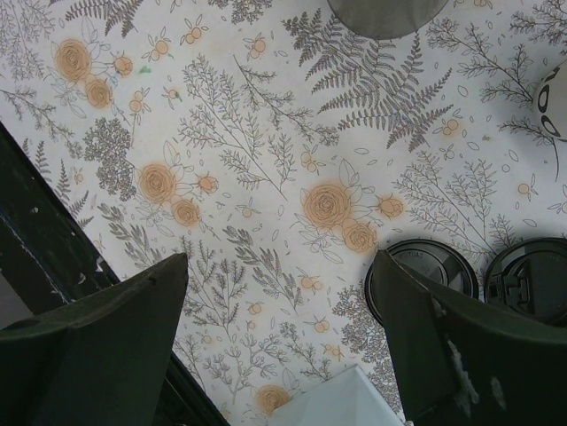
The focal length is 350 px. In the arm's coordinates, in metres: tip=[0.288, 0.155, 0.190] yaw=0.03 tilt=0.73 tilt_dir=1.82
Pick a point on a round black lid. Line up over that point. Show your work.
Round black lid: at (430, 259)
Where the gripper would land: (320, 207)
Offset right in the picture ≈ 0.097 m
Offset up in the picture ≈ -0.043 m
Picture right, in the arm's axes = (cos(yaw), sin(yaw)) = (cos(0.03), sin(0.03)) = (1.000, 0.030)
Picture up, in the arm's axes = (-sin(yaw), cos(yaw)) = (-0.030, 1.000)
Move = offset right * picture right + offset up * picture up = 0.097 * (1.000, 0.030) + (-0.043) * (-0.030, 1.000) = (0.098, -0.040) m
Goal = tip + move = (0.288, 0.155) + (0.098, -0.040) = (0.386, 0.115) m
Length of the move = sqrt(0.098^2 + (-0.040)^2) = 0.106 m
Lined up before moving (within 0.02 m)? 0.106 >= 0.02, so no
